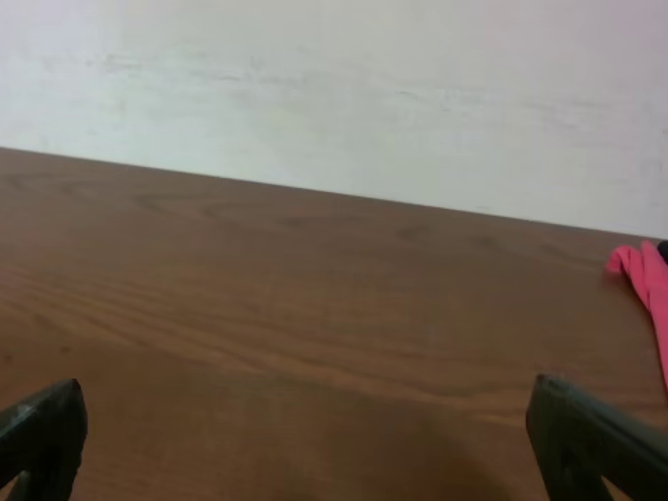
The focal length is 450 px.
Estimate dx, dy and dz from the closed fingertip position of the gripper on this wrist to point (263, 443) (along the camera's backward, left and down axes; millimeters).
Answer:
(-184, 37, 86)

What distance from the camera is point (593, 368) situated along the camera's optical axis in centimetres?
36.9

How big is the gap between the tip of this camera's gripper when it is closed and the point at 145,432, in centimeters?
22.5

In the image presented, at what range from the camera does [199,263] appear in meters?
0.441

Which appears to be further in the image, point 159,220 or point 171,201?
point 171,201

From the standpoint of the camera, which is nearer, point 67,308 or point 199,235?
point 67,308

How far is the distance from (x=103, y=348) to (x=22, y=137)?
1.670 ft

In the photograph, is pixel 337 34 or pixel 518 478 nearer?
pixel 518 478

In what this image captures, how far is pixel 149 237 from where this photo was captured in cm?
47.4

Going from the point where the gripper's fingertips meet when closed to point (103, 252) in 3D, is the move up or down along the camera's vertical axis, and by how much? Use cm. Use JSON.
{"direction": "up", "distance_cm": 3.2}

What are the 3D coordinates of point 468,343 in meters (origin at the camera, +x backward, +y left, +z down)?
(-0.380, -0.110, 0.076)

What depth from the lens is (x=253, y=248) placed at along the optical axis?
477mm

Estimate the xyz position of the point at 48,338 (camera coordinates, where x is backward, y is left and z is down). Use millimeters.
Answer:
(-332, 221, 68)

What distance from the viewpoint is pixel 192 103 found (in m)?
0.588

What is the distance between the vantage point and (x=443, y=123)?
0.554m

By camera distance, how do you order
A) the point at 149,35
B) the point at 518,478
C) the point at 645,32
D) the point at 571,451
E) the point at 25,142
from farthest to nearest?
the point at 25,142 → the point at 149,35 → the point at 645,32 → the point at 518,478 → the point at 571,451

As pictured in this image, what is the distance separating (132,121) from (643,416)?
64.6 cm

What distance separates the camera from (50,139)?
2.129 feet

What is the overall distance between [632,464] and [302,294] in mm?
354

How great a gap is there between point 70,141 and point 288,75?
0.354 m

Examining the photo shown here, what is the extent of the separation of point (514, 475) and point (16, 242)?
0.487 m

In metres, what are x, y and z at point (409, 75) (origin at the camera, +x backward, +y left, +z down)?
(-0.533, -0.088, -0.204)

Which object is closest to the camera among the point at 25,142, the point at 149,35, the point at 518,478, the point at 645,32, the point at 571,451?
the point at 571,451

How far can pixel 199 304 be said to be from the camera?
38.7cm

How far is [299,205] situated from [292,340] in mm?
252

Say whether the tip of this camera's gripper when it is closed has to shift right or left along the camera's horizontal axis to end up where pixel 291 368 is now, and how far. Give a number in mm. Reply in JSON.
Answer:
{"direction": "left", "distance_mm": 25}

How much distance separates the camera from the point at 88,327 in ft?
1.139
